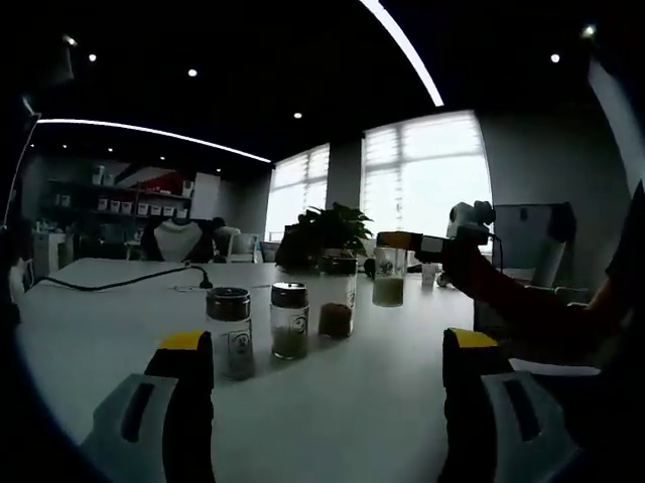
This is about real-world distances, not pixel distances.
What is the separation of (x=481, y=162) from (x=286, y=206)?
3310 mm

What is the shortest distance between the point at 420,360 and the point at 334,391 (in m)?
0.123

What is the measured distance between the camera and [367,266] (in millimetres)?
998

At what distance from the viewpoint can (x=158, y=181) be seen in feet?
11.557

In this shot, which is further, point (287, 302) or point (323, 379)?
point (287, 302)

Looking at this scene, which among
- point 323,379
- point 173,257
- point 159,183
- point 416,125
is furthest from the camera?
point 159,183

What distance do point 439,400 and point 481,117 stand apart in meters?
2.875

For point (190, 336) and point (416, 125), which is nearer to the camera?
point (190, 336)

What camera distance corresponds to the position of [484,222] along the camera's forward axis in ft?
0.882

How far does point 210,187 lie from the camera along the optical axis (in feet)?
14.819

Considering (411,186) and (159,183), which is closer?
(411,186)

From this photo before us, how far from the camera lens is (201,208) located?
4.294 m

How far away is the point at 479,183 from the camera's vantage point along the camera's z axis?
6.058ft

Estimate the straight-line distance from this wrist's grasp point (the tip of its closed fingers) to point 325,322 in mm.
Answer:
189

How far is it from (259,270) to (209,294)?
2.803 ft

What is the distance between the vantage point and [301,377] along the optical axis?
7.17 inches

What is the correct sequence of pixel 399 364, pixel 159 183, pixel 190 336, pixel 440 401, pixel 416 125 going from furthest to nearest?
pixel 159 183, pixel 416 125, pixel 399 364, pixel 440 401, pixel 190 336

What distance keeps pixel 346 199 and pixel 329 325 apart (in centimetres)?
279.6

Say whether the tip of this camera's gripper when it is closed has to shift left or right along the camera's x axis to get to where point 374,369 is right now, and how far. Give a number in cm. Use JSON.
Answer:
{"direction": "right", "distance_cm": 5.3}

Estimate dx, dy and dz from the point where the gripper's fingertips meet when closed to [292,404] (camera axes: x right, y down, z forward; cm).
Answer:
(-2.9, 8.8, 1.4)

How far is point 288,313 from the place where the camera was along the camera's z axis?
22.1 cm

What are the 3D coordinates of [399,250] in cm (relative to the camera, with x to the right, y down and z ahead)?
(10.9, 1.5, 32.0)

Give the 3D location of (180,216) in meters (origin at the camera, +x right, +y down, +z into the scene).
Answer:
(-3.305, -0.530, 3.853)

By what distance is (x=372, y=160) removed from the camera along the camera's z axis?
9.165ft

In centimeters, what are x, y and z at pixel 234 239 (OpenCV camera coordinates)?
(-120.7, -0.9, 249.7)

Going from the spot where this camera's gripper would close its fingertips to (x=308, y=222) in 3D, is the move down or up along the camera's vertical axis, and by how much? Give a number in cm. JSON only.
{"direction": "up", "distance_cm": 14.1}

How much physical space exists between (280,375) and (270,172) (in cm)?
465.6
